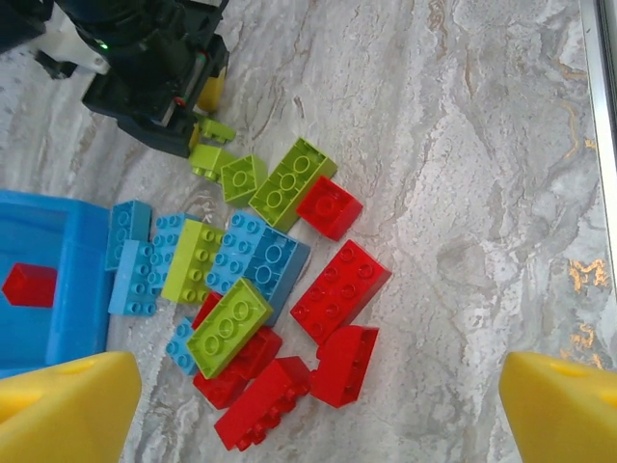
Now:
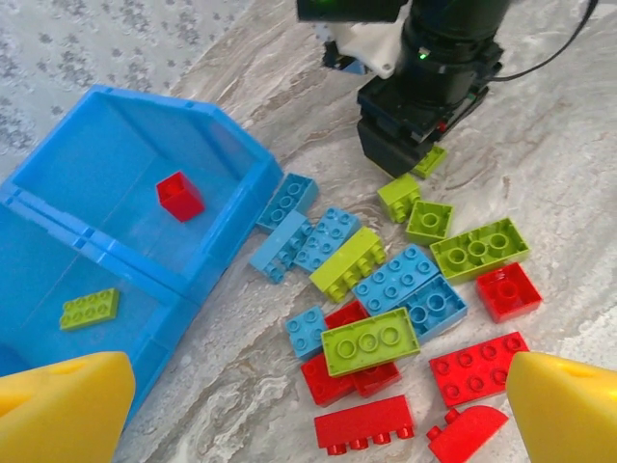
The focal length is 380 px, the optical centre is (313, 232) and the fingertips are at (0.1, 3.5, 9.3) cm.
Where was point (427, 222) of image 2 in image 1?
[238, 182]
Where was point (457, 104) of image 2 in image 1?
[184, 71]
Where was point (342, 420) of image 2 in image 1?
[237, 412]
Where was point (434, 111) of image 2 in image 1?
[165, 88]
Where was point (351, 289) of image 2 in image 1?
[205, 284]
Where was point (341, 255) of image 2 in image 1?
[178, 258]
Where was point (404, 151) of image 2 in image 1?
[169, 135]
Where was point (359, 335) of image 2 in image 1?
[217, 325]
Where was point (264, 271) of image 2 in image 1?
[126, 312]
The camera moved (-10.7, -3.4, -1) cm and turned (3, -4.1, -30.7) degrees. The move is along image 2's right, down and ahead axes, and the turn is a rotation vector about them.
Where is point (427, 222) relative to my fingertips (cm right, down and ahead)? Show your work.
In image 1: (238, 182)
Lens distortion: small
Corrected for the turn = (238, 182) rotated by (-3, 4.1, 30.7) degrees = (295, 178)
Shift in x = 295 - 427 = -132 px
Pixels from centre = 295 - 313 = -18 px
Depth = (focal length * move right - pixels from centre * move ahead) / shift = (380 * (-10.7) - (-18) * (-1)) / (-132) = (-4066 - 18) / (-132) = -4084 / (-132) = 30.9 cm
Right of the camera = (x - centre x) * depth / focal length = (427 - 313) * 30.9 / 380 = 9.3 cm
Down from the camera = (y - centre y) * depth / focal length = (222 - 232) * 30.9 / 380 = -0.8 cm
Offset = (right, down, depth) - fingertips = (9.3, -0.8, 30.9) - (0.1, 3.5, 9.3) = (9.2, -4.3, 21.6) cm
Would closing now pinch that exact spot? no
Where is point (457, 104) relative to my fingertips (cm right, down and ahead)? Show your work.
In image 1: (184, 71)
Lens distortion: small
Corrected for the turn = (184, 71) rotated by (-3, 4.1, 30.7) degrees = (306, 61)
Shift in x = 306 - 457 = -151 px
Pixels from centre = 306 - 313 = -7 px
Depth = (focal length * move right - pixels from centre * move ahead) / shift = (380 * (-10.7) - (-7) * (-1)) / (-151) = (-4066 - 7) / (-151) = -4073 / (-151) = 27.0 cm
Right of the camera ≈ 10.4 cm
Down from the camera ≈ -9.1 cm
Offset = (right, down, depth) - fingertips = (10.4, -9.1, 27.0) - (0.1, 3.5, 9.3) = (10.3, -12.6, 17.7) cm
Would closing now pinch that exact spot? no
